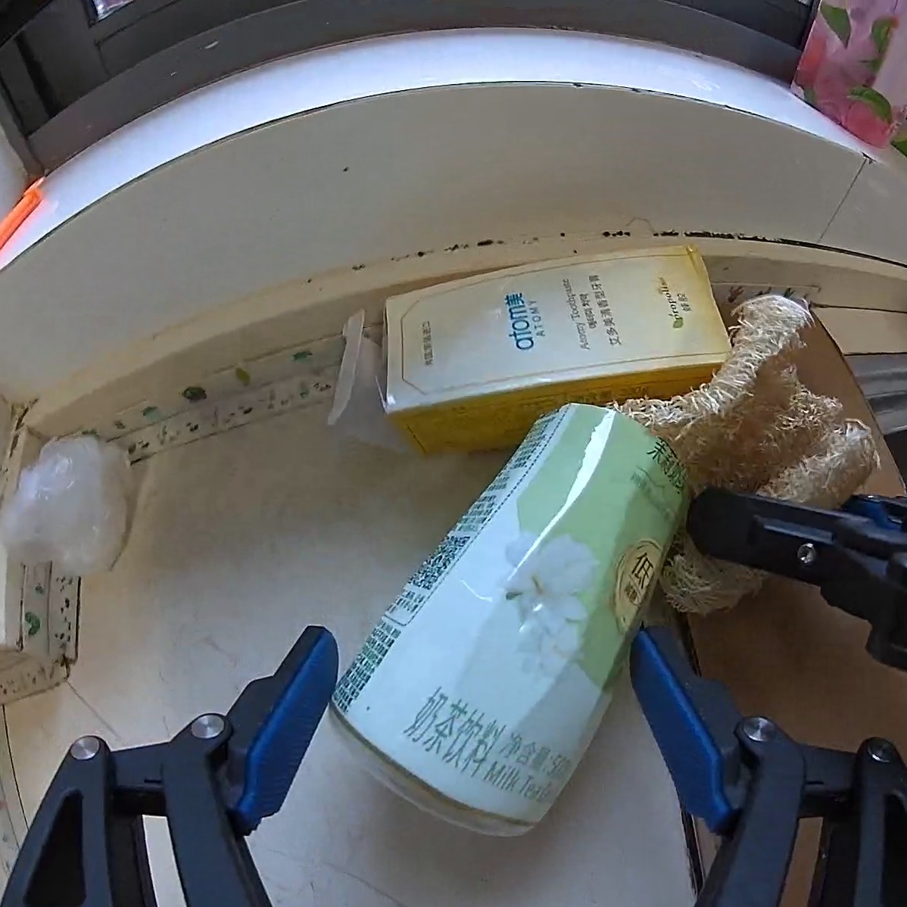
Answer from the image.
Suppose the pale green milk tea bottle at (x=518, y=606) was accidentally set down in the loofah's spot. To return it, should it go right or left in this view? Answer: left
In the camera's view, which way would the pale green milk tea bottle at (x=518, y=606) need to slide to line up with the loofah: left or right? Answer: right
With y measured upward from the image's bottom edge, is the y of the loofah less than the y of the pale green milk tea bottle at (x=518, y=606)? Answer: no
